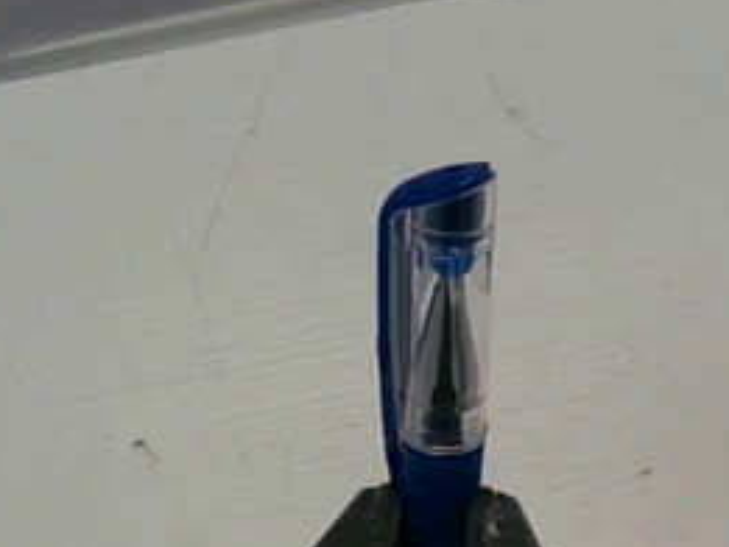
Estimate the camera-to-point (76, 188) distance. 40.6 centimeters
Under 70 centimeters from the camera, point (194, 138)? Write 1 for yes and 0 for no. 1
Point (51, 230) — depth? 39.6 centimeters
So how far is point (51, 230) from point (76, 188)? 1.9 centimeters
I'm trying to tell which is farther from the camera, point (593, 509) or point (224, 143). point (224, 143)
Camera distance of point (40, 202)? 40.4 centimeters
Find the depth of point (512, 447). 32.3 centimeters
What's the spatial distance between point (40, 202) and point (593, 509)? 22.3 centimeters
